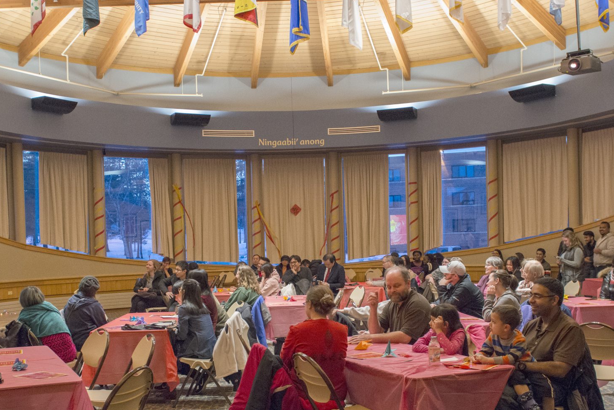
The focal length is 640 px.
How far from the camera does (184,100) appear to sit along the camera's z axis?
14.3m

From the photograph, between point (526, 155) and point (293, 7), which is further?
point (526, 155)

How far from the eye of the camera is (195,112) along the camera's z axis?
14297mm

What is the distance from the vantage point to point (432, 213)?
1512 cm

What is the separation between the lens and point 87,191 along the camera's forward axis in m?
14.2

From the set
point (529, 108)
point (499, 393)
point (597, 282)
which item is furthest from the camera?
point (529, 108)

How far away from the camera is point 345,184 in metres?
15.5

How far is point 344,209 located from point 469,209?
9.56 ft

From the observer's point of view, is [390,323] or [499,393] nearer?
[499,393]

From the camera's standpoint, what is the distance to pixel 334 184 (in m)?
15.4

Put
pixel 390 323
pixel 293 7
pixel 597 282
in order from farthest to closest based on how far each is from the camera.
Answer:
pixel 597 282, pixel 293 7, pixel 390 323

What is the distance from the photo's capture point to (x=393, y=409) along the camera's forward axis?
147 inches

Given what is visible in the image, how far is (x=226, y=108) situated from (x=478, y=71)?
5.54m

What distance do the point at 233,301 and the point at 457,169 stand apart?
942cm

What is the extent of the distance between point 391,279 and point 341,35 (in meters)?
9.79

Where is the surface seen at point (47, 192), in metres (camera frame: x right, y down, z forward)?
(-5.62, -0.27, 13.59)

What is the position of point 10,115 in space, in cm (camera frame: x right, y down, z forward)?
(-559, -168, 1189)

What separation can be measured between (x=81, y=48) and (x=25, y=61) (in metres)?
1.35

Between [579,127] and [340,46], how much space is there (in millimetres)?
5256

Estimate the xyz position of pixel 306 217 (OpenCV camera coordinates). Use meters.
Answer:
(-0.02, 0.31, 15.49)

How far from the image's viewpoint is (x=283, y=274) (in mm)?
11893

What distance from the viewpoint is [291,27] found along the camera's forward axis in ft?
30.0
